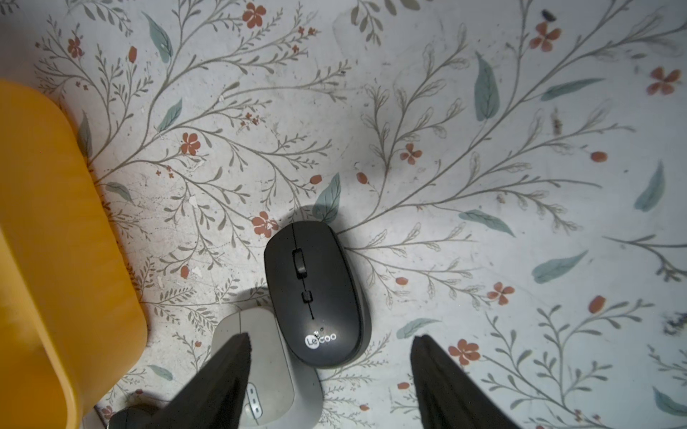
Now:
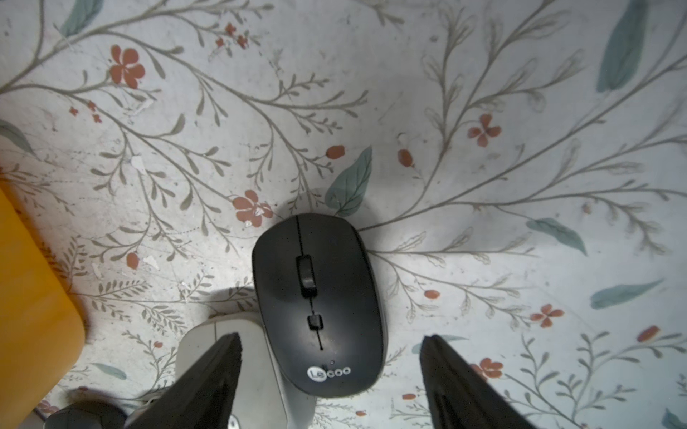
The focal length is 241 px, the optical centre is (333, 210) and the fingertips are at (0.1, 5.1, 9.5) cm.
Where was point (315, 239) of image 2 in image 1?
[304, 237]
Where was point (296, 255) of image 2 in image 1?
[292, 249]
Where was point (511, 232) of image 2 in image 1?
[449, 224]
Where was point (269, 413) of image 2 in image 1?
[280, 383]
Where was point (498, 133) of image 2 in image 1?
[420, 154]
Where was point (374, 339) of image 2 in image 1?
[351, 308]
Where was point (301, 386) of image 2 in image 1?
[302, 357]
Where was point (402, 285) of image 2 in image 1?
[377, 274]
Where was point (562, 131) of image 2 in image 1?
[464, 148]
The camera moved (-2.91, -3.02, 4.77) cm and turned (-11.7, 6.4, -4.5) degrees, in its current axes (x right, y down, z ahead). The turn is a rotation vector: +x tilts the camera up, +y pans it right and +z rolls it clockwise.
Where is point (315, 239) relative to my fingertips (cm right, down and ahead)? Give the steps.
Match in image 1: (304, 237)
Lens distortion: small
Without the rotation = (304, 237) rotated by (11.7, -6.4, 4.5) degrees = (276, 184)
Disparity in y = 184 − 239 = -55 px
Pixels from centre = 184 − 210 = -26 px
Depth = (focal length × move down − pixels from centre × move ahead) / disparity = (241 × (-3.02) − (-26) × 4.77) / (-55) = (-727.82 − (-124.02)) / (-55) = -603.8 / (-55) = 11.0 cm
Right of the camera = (x − centre x) × depth / focal length = (315 − 333) × 11.0 / 241 = -0.8 cm
Down from the camera = (y − centre y) × depth / focal length = (239 − 210) × 11.0 / 241 = 1.3 cm
From the fingertips = (right, down, depth) − fingertips = (-0.8, 1.3, 11.0) − (0.1, 5.1, 9.5) = (-0.9, -3.8, 1.5) cm
Between the fingers? no
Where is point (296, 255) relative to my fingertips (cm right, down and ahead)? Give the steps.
Match in image 1: (292, 249)
Lens distortion: small
Without the rotation = (292, 249) rotated by (11.7, -6.4, 4.5) degrees = (263, 195)
Disparity in y = 195 − 255 = -60 px
Pixels from centre = 195 − 210 = -15 px
Depth = (focal length × move down − pixels from centre × move ahead) / disparity = (241 × (-3.02) − (-15) × 4.77) / (-60) = (-727.82 − (-71.55)) / (-60) = -656.27 / (-60) = 10.9 cm
Right of the camera ≈ -1.6 cm
Down from the camera ≈ 1.9 cm
From the fingertips = (right, down, depth) − fingertips = (-1.6, 1.9, 10.9) − (0.1, 5.1, 9.5) = (-1.7, -3.2, 1.4) cm
Between the fingers? no
